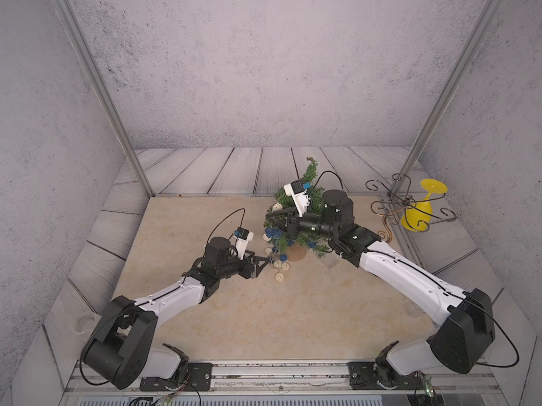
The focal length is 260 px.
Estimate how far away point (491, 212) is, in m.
0.744
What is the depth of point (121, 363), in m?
0.418
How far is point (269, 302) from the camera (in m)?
0.899
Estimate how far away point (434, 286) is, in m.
0.460
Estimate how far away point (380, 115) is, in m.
0.978
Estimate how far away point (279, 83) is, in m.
0.892
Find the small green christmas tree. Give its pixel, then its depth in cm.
(296, 249), 97.4 cm
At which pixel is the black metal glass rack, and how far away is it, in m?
(397, 194), 1.242 m
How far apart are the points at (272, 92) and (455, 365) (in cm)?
89.1
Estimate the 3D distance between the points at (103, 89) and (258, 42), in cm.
54.3
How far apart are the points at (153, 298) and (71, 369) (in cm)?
50.8
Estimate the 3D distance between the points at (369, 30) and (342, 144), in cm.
40.2
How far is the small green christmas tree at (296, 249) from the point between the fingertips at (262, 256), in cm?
18.1
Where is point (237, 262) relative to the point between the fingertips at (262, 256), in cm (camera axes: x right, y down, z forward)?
-7.6, 0.0, -9.3
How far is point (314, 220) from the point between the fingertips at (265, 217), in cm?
14.1
